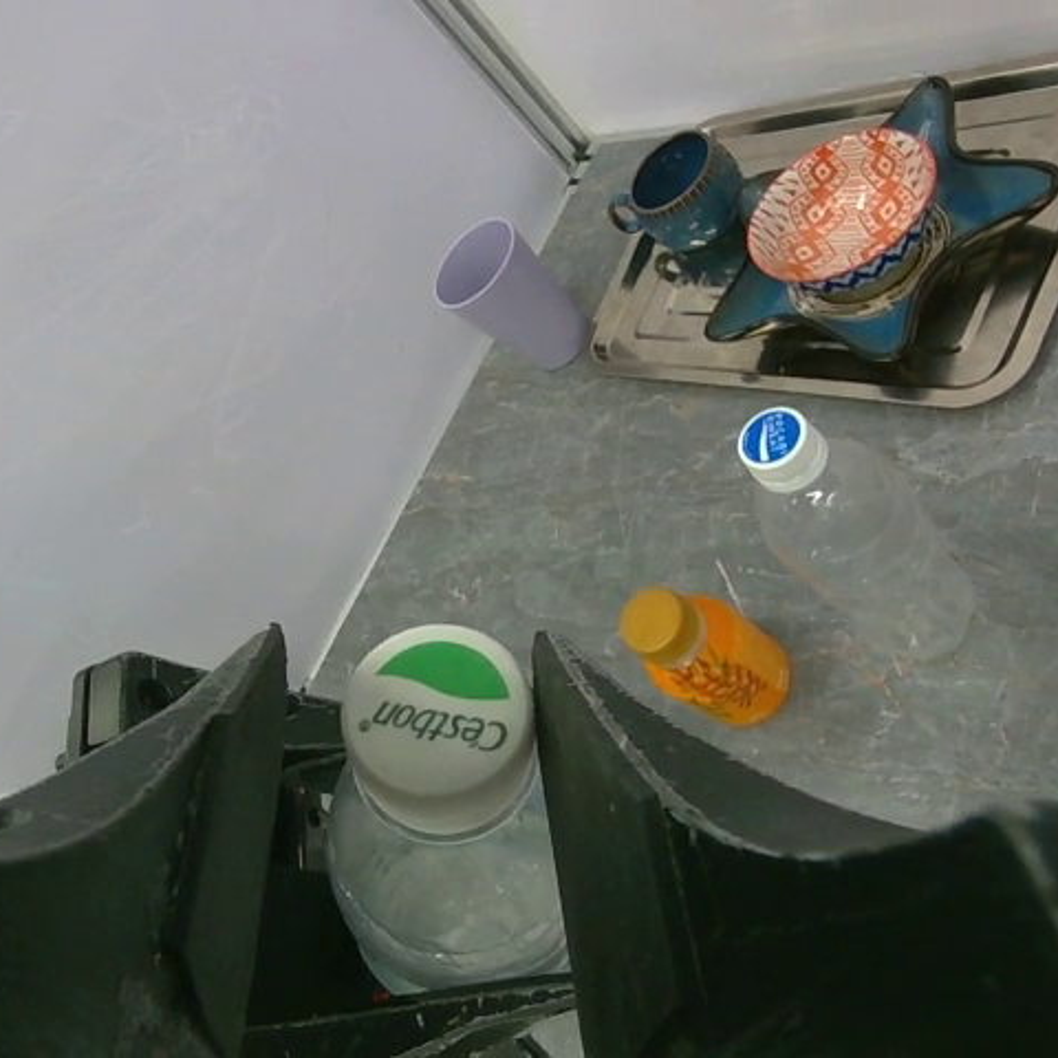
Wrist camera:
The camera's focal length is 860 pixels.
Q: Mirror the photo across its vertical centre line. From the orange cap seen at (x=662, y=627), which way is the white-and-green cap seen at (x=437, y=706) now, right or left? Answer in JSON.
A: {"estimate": "right"}
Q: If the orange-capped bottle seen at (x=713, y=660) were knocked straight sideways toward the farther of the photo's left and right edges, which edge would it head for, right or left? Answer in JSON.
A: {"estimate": "left"}
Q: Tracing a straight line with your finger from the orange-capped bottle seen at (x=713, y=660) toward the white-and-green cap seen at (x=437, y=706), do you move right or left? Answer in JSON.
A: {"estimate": "left"}
